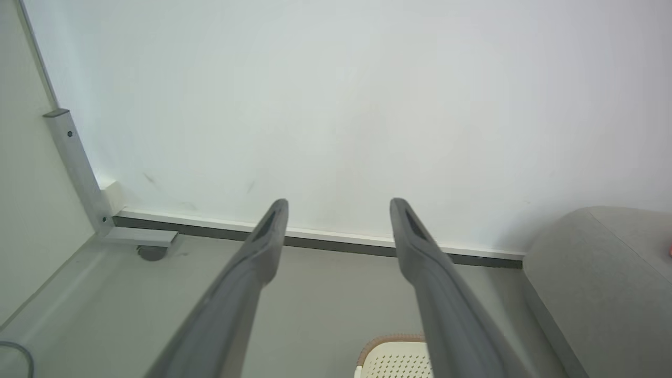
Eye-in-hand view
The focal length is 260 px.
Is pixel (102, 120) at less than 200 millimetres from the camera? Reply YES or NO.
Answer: NO
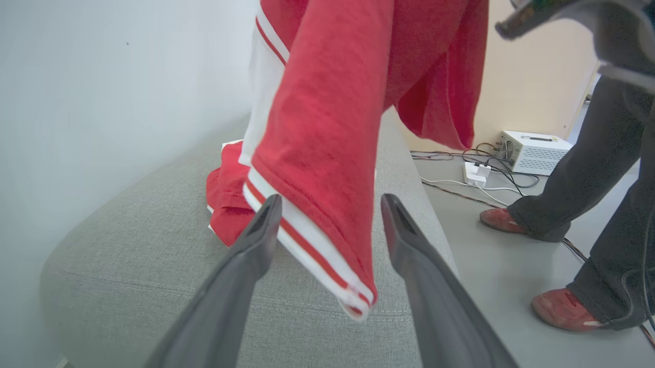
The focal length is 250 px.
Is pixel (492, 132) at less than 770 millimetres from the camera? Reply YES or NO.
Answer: NO
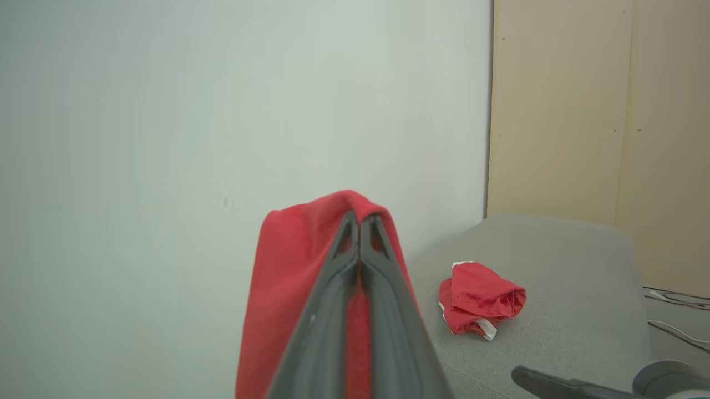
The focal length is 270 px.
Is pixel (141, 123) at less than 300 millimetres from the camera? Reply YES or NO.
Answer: NO
